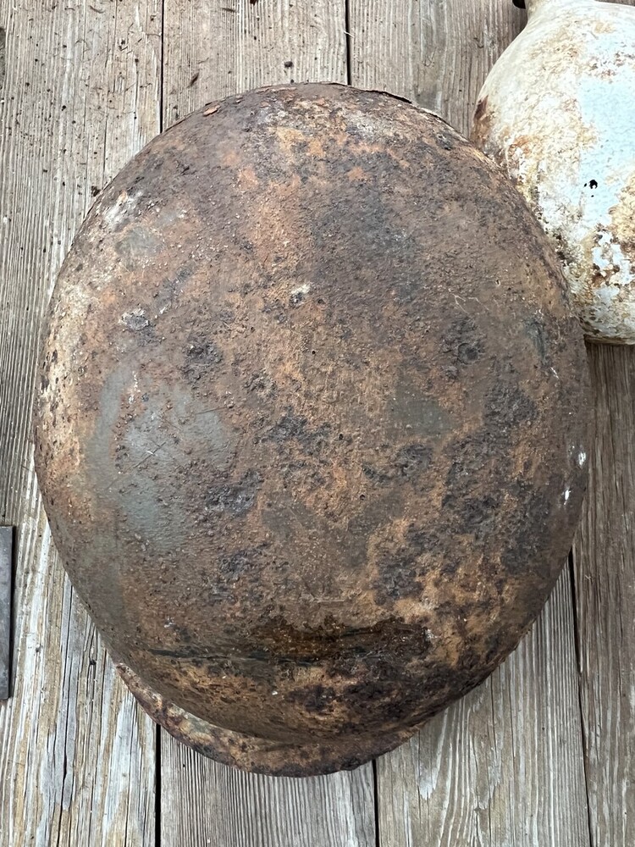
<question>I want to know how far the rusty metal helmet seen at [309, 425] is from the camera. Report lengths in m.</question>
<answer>It's about 0.402 m away.</answer>
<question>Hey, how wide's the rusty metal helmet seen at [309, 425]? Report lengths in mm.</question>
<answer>It measures about 224 mm.</answer>
